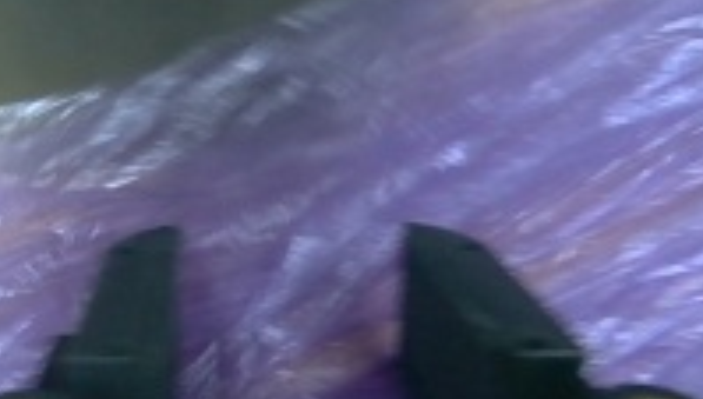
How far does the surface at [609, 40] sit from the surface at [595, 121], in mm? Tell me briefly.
The distance of the surface at [595, 121] from the surface at [609, 40] is about 21 mm.
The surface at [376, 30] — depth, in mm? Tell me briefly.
The surface at [376, 30] has a depth from the camera of 131 mm.
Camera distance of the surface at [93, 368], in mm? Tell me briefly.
The surface at [93, 368] is at a depth of 66 mm.
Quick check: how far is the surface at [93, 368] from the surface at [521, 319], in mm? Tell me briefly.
Straight-line distance, the surface at [93, 368] to the surface at [521, 319]: 40 mm.
